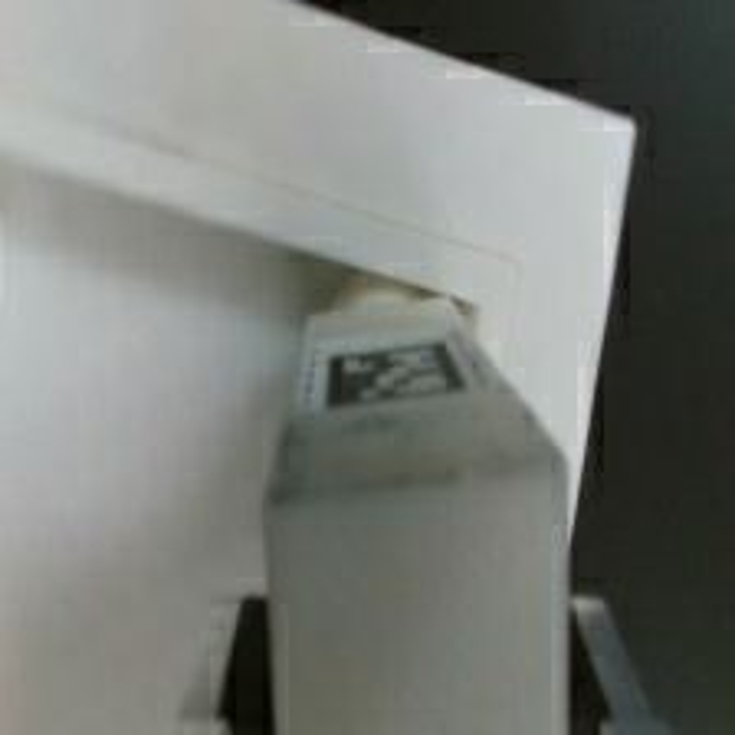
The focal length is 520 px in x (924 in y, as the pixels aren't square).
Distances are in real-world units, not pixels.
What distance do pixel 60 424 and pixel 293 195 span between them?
84 millimetres

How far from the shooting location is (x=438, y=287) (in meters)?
0.115

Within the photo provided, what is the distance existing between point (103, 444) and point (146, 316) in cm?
2.5

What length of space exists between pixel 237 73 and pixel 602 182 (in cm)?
7.9

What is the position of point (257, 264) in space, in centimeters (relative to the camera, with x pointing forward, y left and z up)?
(14.0, 3.1, 1.5)

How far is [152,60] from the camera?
0.108 metres

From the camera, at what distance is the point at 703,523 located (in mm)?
153

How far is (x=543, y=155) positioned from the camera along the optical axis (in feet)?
0.365

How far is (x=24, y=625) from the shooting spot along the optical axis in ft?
0.507

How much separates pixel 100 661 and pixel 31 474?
37 millimetres

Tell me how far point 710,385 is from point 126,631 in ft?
0.572

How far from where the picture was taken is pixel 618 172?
112mm

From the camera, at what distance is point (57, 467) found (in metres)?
0.148

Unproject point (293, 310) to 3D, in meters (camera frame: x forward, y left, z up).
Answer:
(0.143, 0.022, 0.008)

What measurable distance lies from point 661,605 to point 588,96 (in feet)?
0.289

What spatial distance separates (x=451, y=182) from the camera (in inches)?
4.40

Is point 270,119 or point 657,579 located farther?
point 657,579

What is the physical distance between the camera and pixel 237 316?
142 mm

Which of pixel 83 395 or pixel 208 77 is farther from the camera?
pixel 83 395

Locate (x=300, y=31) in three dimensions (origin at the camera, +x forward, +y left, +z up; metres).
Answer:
(0.107, 0.015, 0.038)

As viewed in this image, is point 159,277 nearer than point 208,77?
No
